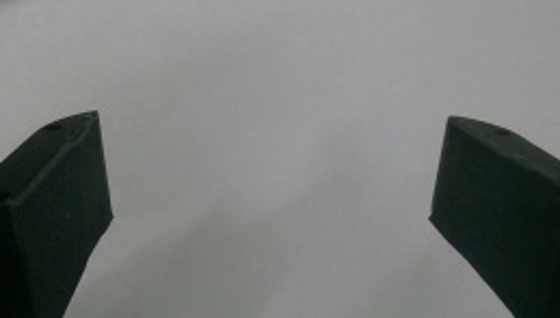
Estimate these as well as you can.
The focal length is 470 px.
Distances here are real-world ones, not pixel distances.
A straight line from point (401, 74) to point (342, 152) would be 4.1 centimetres long.
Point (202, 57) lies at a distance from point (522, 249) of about 11.8 centimetres.
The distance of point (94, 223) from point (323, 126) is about 8.6 centimetres.
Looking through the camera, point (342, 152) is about 15.4 centimetres away.
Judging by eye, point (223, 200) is 14.0 centimetres from the camera.
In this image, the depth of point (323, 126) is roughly 15.8 centimetres.
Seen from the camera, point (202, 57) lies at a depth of 16.5 centimetres.
